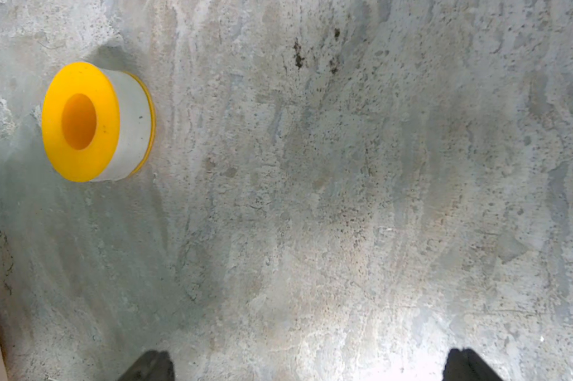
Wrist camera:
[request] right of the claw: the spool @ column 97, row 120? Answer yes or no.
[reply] No
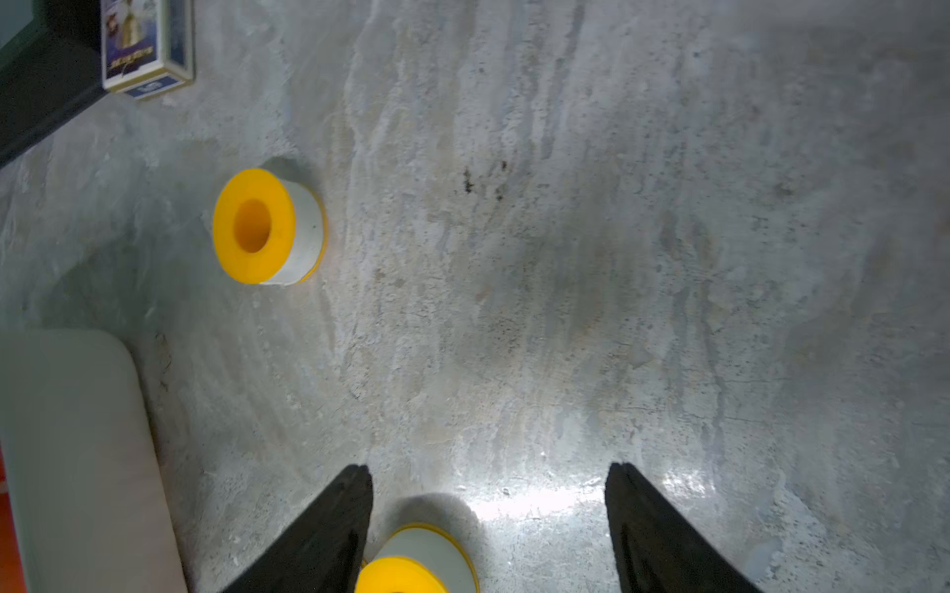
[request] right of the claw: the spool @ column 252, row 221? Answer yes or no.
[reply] No
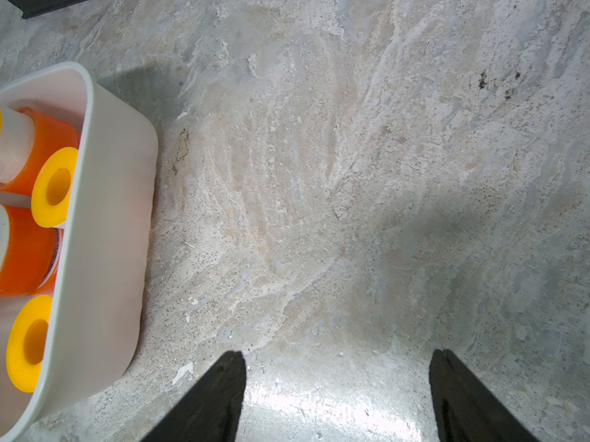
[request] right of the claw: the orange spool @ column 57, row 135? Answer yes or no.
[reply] No
